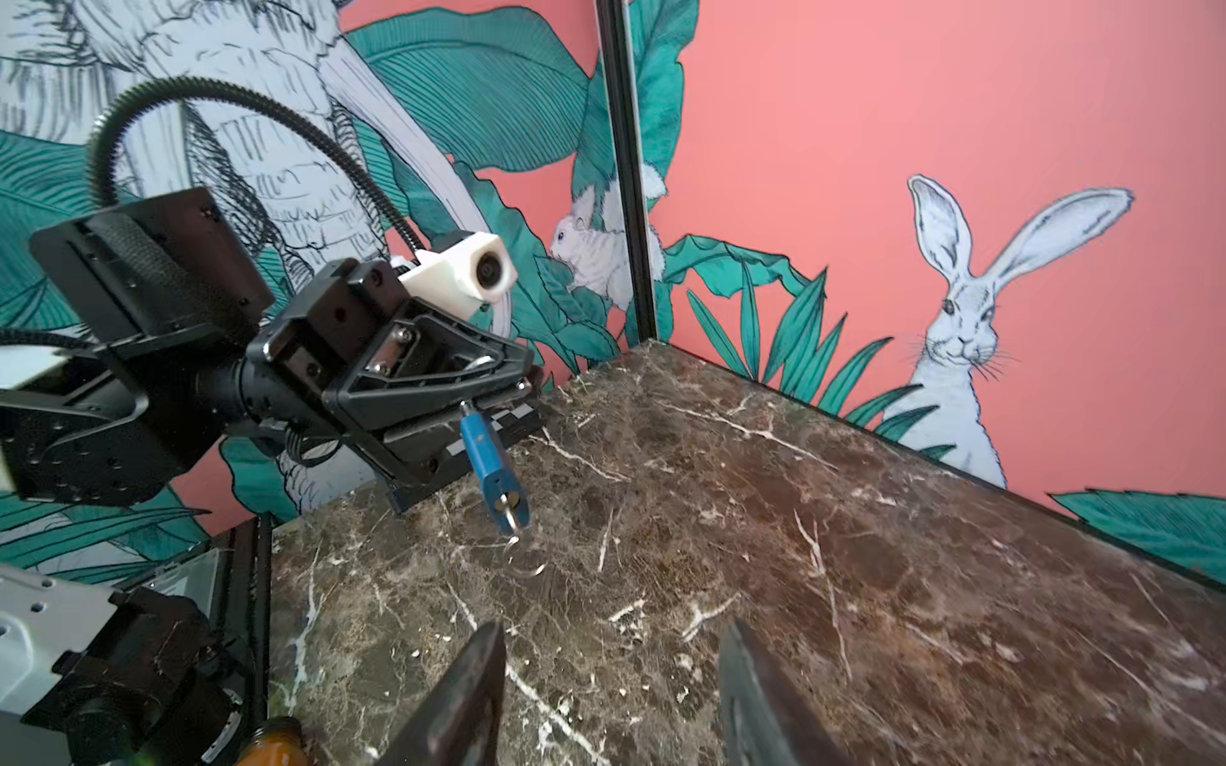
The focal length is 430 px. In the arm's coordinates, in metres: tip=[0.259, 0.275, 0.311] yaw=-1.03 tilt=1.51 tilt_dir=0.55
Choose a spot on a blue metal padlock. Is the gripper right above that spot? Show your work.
Blue metal padlock: at (495, 458)
Spot straight below the gripper: below the image
Offset right in the image ≈ -0.042 m
Offset up in the image ≈ 0.075 m
Image right, in the arm's axes = (cos(yaw), sin(yaw)) = (cos(-1.03), sin(-1.03)) = (0.515, -0.857)
Image up, in the arm's axes = (-sin(yaw), cos(yaw)) = (0.857, 0.515)
Move = offset right × image right + offset up × image up = -0.042 × (0.515, -0.857) + 0.075 × (0.857, 0.515) = (0.043, 0.075) m
Target = tip + move = (0.259, 0.275) + (0.043, 0.075) = (0.302, 0.350) m
Distance to move = √(0.043² + 0.075²) = 0.086 m
Lined up (within 0.02 m)? 0.086 ≥ 0.02, so no
